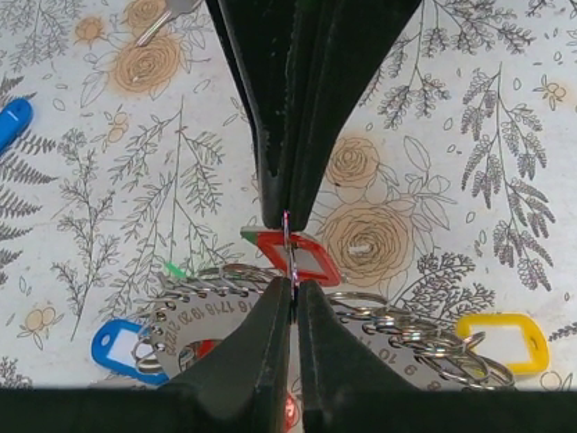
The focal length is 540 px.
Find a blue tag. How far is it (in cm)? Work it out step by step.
Location: (113, 346)
Edges: (124, 375), (141, 328)
Size in the image = sqrt((141 - 124)**2 + (375 - 328)**2) = 50 px
Actual size ~ 2.1 cm
Distance from the camera = focal length * actual size / size in the image = 540 * 2.1 / 50 = 22.7 cm
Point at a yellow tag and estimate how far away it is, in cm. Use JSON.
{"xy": [513, 342], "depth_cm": 20.1}
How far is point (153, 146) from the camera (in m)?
0.28
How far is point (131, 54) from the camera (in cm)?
31.5
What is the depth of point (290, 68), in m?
0.11
